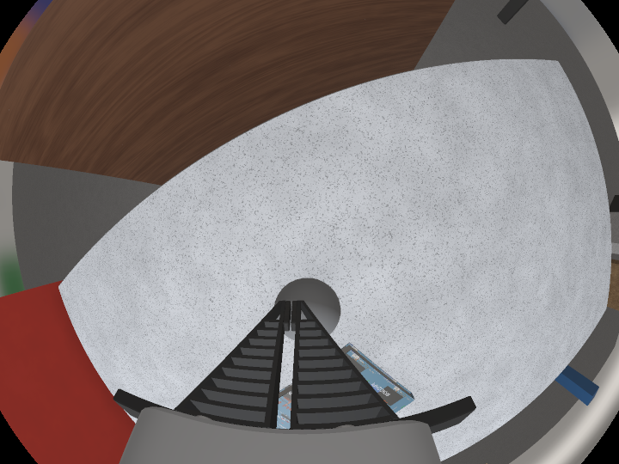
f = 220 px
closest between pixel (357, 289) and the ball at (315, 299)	ball at (315, 299)
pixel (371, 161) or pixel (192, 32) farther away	pixel (192, 32)
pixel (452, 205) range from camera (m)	0.195
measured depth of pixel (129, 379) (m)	0.242
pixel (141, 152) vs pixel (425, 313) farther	pixel (141, 152)
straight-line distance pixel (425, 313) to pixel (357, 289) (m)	0.084
